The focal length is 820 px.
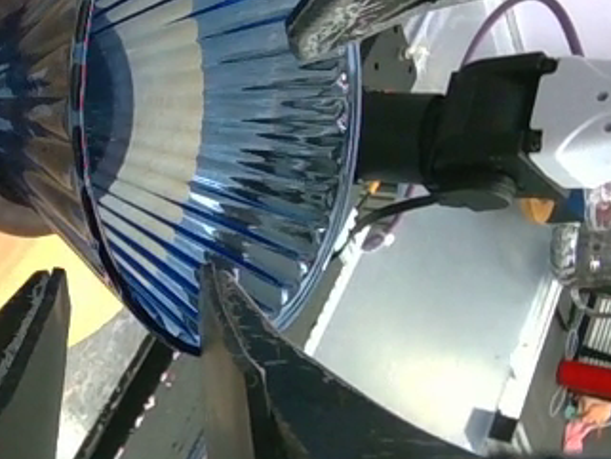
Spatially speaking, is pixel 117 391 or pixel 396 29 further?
pixel 396 29

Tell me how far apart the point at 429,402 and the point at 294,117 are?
632mm

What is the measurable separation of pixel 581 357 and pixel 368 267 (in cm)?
387.9

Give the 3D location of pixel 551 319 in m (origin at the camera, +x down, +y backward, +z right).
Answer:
(0.108, -1.098, 0.292)

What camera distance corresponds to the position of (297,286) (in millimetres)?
182

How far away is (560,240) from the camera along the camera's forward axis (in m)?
1.04

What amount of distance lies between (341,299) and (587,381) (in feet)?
12.02

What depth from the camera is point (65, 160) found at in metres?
0.12

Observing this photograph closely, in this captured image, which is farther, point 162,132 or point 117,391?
point 117,391

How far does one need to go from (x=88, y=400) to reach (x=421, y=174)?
0.26 metres

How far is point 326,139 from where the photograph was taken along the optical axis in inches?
7.66

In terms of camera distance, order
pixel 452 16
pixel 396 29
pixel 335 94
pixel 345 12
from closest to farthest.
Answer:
pixel 345 12 → pixel 335 94 → pixel 396 29 → pixel 452 16

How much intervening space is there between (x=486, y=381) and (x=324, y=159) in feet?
2.51

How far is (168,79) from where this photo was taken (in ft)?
0.63

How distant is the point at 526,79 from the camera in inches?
19.78

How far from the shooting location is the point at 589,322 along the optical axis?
431.7 cm

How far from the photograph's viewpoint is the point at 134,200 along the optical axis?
193 mm

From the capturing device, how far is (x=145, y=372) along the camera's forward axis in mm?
450

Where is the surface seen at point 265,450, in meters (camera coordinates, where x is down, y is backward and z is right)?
(0.020, -0.076, -0.004)

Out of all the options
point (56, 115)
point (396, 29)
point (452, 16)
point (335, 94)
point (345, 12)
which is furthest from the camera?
point (452, 16)

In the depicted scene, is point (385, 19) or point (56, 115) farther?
point (385, 19)

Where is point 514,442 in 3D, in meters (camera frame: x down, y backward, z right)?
(0.223, -0.939, 0.212)

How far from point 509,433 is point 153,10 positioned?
835mm
